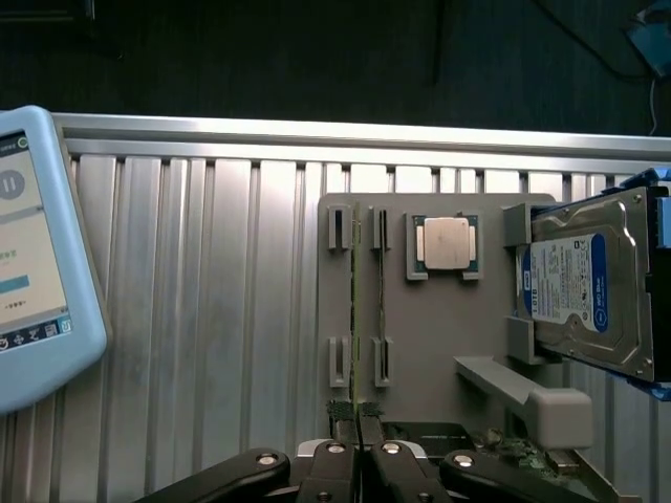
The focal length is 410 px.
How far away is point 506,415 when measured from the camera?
345 millimetres

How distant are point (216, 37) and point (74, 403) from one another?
3.921ft

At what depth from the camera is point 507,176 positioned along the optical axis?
0.368 m

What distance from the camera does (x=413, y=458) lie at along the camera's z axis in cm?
10.3

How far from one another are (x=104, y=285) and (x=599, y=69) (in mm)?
1516

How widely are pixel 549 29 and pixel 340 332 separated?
4.574ft

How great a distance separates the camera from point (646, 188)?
0.211 metres

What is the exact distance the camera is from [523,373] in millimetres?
350

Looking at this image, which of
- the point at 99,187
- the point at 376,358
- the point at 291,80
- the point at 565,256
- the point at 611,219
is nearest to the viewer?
the point at 611,219

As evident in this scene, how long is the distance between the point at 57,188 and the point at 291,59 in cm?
107.1

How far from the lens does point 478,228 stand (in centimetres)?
34.4

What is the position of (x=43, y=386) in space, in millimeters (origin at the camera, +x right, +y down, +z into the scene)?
(-220, 98, 308)

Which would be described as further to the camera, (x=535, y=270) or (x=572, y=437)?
(x=535, y=270)

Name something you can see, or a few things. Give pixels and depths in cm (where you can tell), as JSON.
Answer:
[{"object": "grey fixture", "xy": [419, 346], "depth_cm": 34.8}, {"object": "hard drive", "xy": [587, 289], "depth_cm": 25.3}, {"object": "ram", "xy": [353, 305]}, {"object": "CPU", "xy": [446, 243], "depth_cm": 34.1}, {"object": "tablet", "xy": [33, 263], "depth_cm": 31.7}]

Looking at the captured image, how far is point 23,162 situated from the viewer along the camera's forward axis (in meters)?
0.322

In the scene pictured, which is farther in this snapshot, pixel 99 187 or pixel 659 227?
pixel 99 187

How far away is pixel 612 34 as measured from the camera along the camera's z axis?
1297 millimetres

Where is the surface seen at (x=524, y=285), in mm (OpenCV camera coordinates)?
(153, 24, 331)
